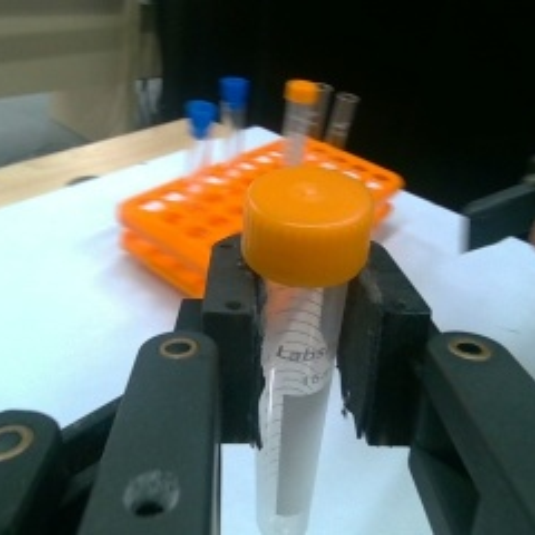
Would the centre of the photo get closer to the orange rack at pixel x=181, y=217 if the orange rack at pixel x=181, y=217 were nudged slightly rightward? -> yes
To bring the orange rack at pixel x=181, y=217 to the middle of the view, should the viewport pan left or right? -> left
